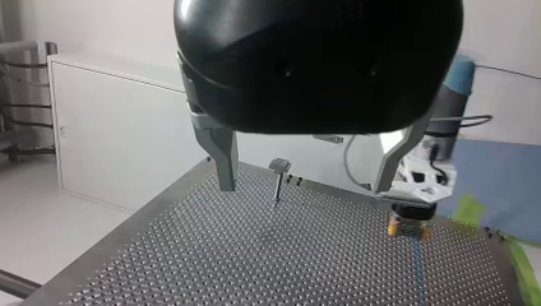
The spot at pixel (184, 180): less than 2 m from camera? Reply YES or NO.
YES
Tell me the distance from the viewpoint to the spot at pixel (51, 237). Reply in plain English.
The camera is separated from the spot at pixel (51, 237) by 1.80 m.
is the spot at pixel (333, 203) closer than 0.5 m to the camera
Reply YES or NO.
NO
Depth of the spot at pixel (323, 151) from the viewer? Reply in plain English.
The distance from the camera to the spot at pixel (323, 151) is 1.53 m.
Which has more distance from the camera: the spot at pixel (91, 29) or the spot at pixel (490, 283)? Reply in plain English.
Comparing the spot at pixel (91, 29) and the spot at pixel (490, 283), the more distant object is the spot at pixel (91, 29).
